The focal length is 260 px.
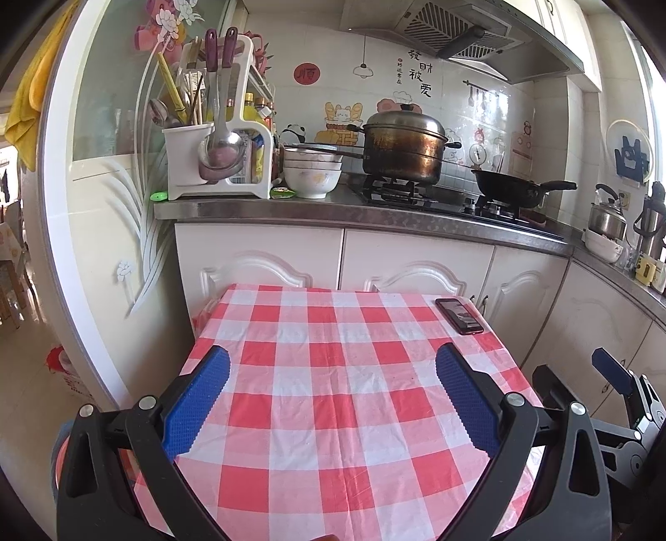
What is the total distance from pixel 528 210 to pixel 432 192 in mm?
501

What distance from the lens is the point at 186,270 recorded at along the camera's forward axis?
560 mm

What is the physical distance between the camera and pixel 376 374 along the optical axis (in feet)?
1.22

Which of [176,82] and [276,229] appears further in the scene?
[276,229]

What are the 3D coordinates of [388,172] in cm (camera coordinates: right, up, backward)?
(14.9, 28.8, -66.8)

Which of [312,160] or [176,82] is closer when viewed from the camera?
[176,82]

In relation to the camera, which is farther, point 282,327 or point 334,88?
point 334,88

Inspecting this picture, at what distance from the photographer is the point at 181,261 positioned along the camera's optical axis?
0.55m

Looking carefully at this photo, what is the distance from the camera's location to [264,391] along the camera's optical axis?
1.056 ft

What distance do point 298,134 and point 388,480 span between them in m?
1.06

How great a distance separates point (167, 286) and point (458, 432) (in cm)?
76.6

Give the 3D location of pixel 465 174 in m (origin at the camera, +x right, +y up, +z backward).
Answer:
(0.601, 0.459, -1.001)

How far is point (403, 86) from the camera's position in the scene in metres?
0.82

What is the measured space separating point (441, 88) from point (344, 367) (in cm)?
114.6

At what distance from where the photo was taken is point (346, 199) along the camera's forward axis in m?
0.56

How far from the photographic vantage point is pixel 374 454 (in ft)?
0.81

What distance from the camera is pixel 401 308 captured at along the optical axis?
1.798ft
